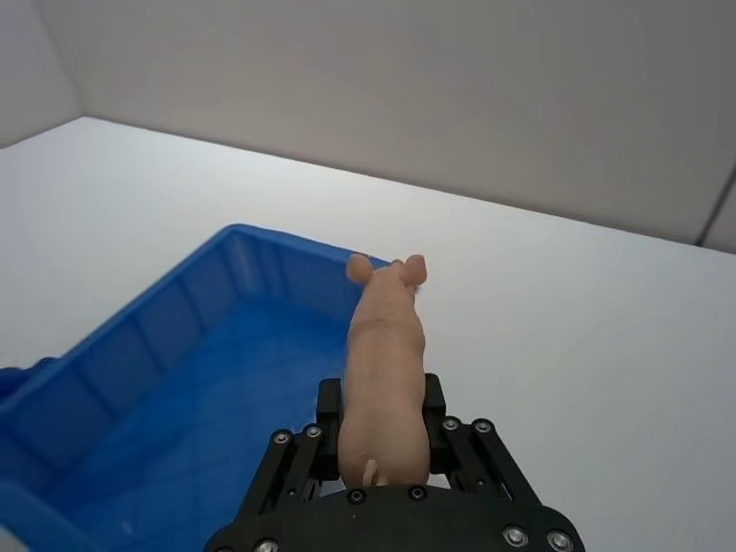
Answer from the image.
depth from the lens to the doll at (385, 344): 160 mm
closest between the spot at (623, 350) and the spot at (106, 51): the spot at (623, 350)
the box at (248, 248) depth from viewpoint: 393 mm
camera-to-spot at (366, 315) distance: 170 mm
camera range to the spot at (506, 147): 493 mm
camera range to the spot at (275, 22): 537 mm
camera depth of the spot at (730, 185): 411 mm
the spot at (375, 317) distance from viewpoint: 168 mm
